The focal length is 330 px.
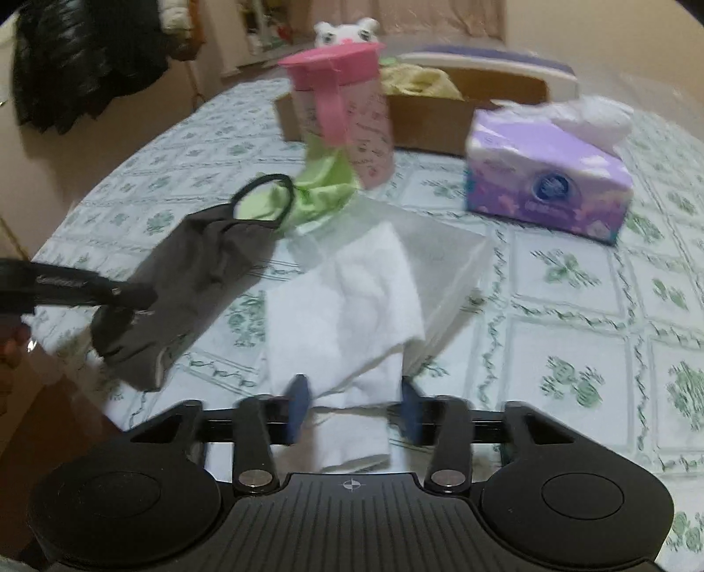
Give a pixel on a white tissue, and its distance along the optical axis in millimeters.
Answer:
(347, 308), 171 millimeters

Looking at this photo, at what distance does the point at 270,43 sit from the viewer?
144.3 cm

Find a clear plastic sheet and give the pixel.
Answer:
(445,260)

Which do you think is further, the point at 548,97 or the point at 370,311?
the point at 548,97

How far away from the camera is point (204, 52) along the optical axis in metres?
1.259

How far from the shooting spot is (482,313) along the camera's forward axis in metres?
0.186

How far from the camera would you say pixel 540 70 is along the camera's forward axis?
40.0 cm

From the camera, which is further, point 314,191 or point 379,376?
point 314,191

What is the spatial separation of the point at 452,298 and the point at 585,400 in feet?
0.312

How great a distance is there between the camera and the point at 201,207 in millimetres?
326

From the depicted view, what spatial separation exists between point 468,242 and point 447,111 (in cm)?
19.0

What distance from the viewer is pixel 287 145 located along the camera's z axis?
1.289 feet

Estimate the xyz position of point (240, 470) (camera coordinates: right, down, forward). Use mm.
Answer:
(-25, 37, 63)

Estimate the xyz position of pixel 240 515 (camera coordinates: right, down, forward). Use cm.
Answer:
(-2.1, 3.9, 4.9)

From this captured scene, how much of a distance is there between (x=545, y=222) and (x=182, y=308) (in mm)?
280

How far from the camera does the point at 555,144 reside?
18.7cm

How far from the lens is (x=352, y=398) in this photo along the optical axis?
150mm

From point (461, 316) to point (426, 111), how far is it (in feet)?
0.746

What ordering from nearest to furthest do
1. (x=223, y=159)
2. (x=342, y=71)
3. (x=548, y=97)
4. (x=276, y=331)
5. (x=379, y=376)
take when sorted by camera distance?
(x=379, y=376) → (x=276, y=331) → (x=342, y=71) → (x=548, y=97) → (x=223, y=159)

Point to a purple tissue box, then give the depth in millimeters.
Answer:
[546,180], 195 millimeters
